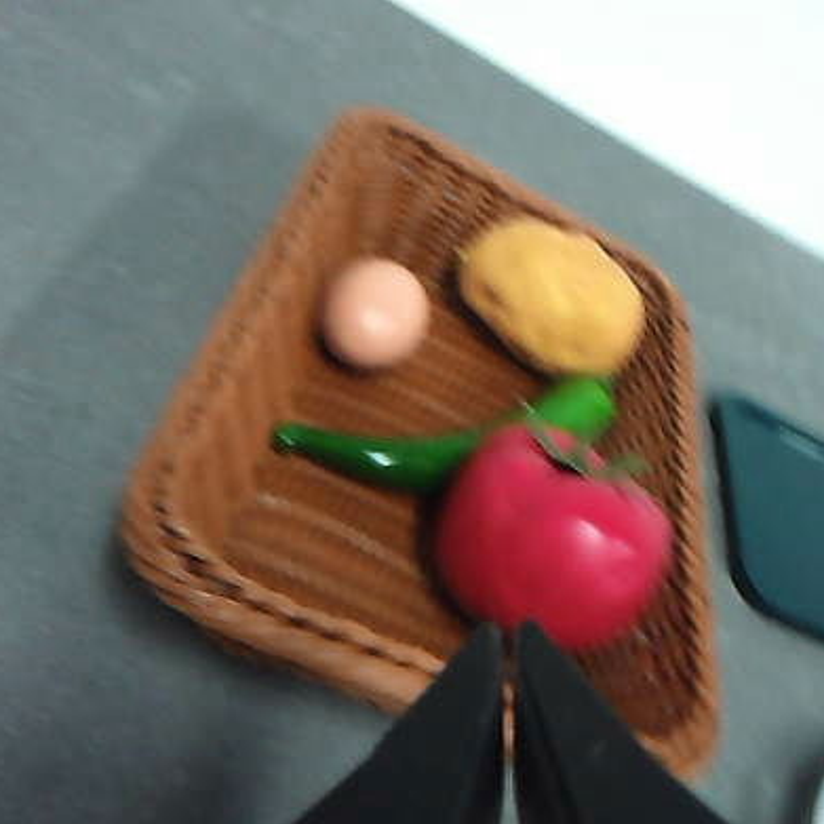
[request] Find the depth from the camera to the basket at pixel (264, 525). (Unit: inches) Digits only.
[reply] 13.1
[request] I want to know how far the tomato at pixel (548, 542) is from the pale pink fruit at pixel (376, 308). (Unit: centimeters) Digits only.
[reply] 13.0
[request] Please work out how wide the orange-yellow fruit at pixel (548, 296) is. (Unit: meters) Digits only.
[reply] 0.064
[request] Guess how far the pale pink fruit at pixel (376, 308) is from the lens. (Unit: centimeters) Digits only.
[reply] 37.7
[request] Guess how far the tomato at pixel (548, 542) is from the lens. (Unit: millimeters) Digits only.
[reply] 302
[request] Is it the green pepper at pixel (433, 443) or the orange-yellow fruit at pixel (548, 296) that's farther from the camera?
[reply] orange-yellow fruit
